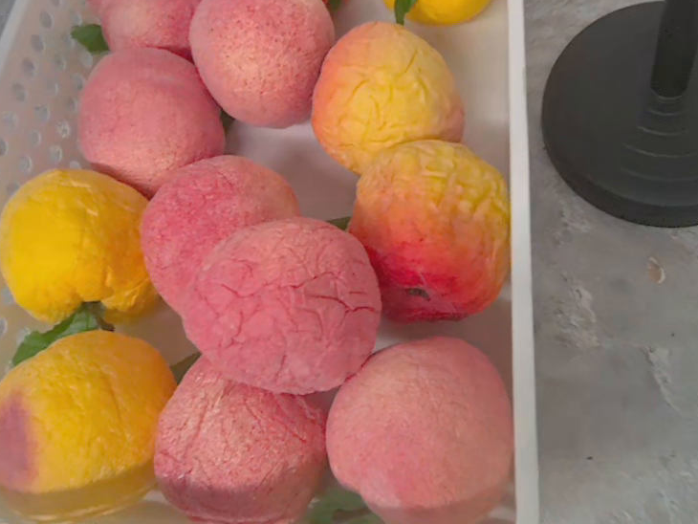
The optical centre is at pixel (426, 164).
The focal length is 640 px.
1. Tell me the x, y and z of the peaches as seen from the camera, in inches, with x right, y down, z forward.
-1.6, 1.2, 8.1
